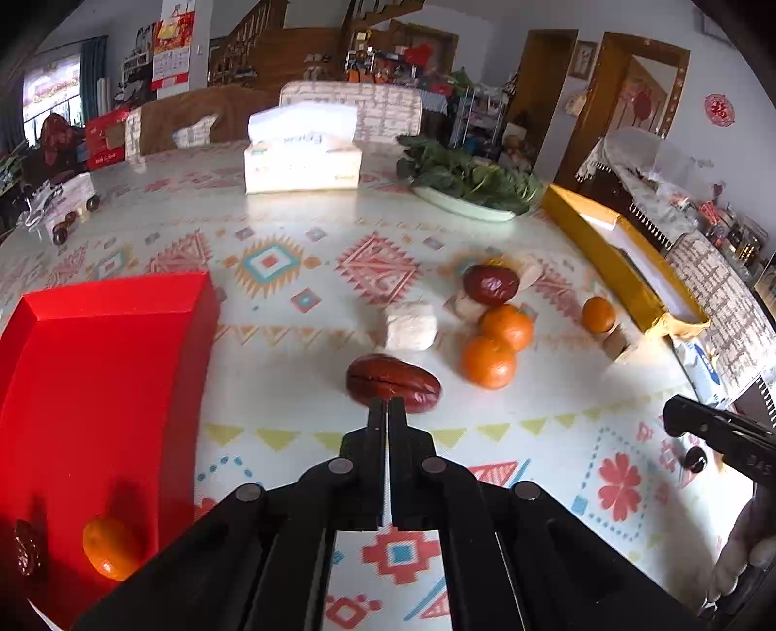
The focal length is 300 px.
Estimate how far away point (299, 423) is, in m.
0.149
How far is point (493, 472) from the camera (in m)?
0.146
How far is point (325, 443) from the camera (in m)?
0.144
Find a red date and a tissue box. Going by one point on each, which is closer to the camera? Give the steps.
Red date: at (394, 382), depth: about 14.8 cm
Tissue box: at (303, 158), depth: about 29.2 cm
Comparison: 14.8 < 29.2
Answer: red date
